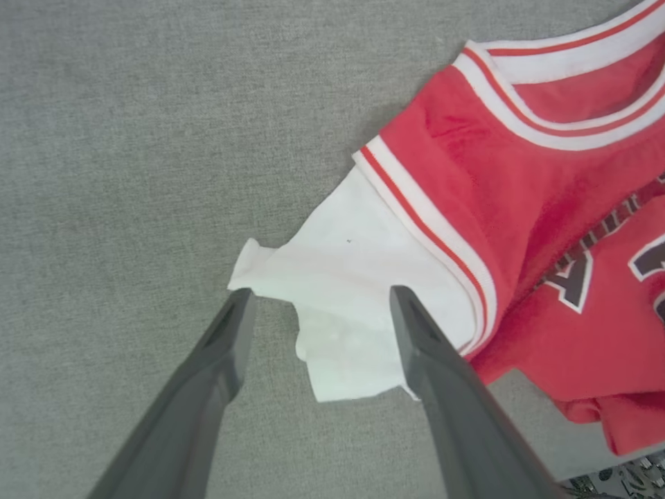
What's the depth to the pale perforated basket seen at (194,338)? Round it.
Not in this picture

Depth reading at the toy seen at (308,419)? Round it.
Not in this picture

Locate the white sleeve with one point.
(350,277)

